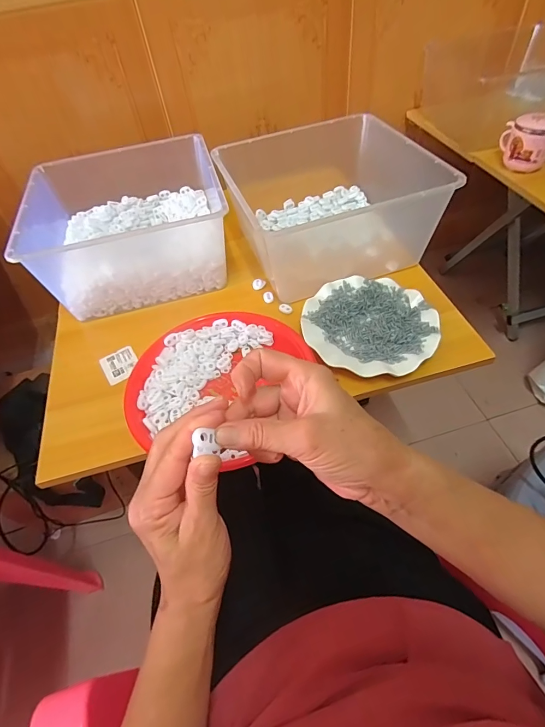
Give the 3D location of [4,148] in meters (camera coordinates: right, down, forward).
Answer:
(-0.563, -0.451, 0.801)

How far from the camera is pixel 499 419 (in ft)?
3.165

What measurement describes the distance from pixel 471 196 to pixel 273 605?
112.2cm

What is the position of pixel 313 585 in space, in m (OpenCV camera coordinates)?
(0.048, 0.256, 0.442)

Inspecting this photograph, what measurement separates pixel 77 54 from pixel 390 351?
805 millimetres

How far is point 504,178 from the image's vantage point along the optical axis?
781 millimetres

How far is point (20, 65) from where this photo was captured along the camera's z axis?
718 mm

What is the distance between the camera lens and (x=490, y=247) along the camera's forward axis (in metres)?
1.089

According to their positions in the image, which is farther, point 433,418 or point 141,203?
point 433,418

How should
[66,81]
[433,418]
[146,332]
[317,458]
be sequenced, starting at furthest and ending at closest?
[433,418], [66,81], [146,332], [317,458]

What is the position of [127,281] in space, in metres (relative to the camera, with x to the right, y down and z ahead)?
(-0.218, -0.123, 0.574)

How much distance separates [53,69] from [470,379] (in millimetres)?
1171

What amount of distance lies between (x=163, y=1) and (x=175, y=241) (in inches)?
20.28

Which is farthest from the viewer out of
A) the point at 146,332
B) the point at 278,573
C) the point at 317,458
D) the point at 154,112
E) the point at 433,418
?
the point at 433,418

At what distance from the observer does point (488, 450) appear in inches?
36.68

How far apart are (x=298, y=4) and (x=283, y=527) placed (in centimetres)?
96.2

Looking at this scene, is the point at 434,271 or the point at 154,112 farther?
the point at 434,271

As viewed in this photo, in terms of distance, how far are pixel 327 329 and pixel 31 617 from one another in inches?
33.73

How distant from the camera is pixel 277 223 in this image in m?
0.712

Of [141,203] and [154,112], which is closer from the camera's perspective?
[141,203]

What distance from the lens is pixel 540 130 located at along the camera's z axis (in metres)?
0.704

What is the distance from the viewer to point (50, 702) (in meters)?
0.332

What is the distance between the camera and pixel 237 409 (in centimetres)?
26.9
